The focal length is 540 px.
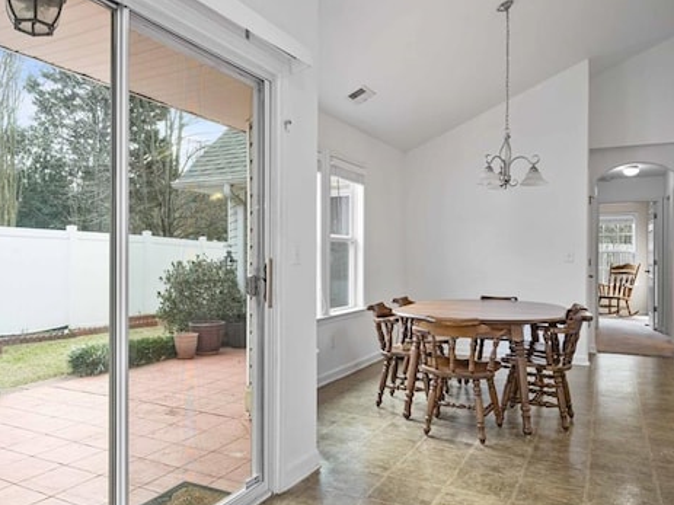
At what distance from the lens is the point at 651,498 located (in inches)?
106

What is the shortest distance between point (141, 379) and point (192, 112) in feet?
3.59

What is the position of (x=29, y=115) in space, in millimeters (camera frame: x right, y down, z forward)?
(-925, -412, 1592)

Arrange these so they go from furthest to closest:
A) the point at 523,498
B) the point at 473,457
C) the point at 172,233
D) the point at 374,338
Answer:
the point at 374,338, the point at 473,457, the point at 523,498, the point at 172,233

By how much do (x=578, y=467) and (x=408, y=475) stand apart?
980 millimetres

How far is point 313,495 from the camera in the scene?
2.62 meters

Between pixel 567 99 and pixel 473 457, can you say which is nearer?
pixel 473 457

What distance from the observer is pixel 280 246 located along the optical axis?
2.65 metres

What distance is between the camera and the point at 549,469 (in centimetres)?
306

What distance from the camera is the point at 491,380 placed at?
3647mm

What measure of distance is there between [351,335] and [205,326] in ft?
10.9

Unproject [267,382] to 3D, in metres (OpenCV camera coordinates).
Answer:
(-0.34, 0.63, 2.60)

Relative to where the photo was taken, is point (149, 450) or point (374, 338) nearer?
point (149, 450)

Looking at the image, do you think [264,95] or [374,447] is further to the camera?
[374,447]

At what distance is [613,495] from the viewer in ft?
8.92

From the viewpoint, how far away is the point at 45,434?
164 cm

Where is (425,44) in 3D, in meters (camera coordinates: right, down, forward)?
(0.71, -1.68, 4.50)

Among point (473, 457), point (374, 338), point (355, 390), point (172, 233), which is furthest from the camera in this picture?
point (374, 338)

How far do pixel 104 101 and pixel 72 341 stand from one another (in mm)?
821

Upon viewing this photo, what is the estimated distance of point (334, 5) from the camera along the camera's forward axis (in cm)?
362

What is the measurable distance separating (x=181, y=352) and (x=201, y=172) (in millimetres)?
765

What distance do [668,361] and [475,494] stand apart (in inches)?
188

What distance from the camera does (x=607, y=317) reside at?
37.2 ft
